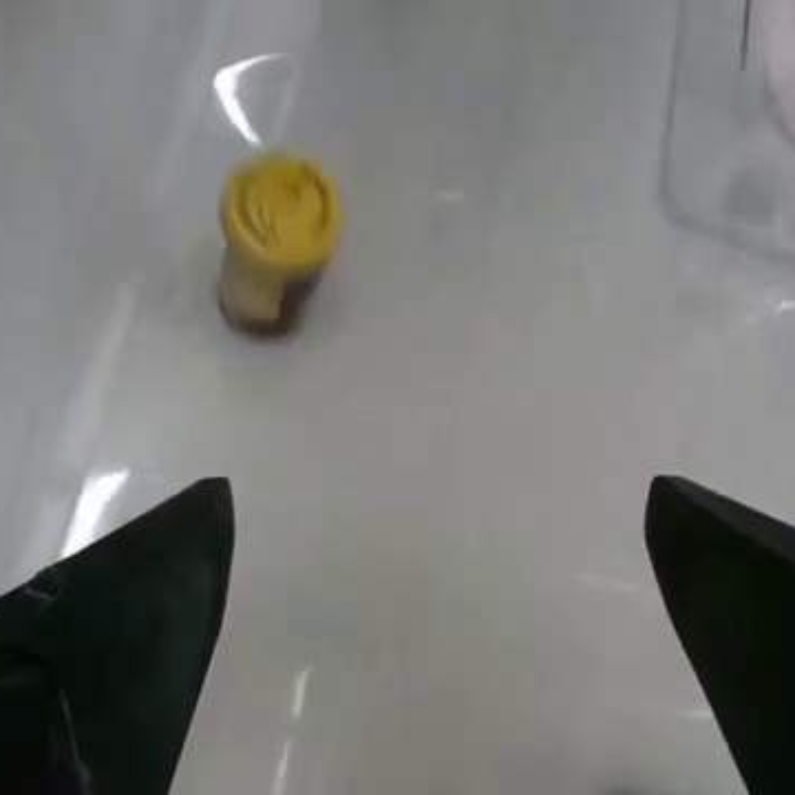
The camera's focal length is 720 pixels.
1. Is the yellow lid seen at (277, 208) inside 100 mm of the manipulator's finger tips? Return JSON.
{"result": false}
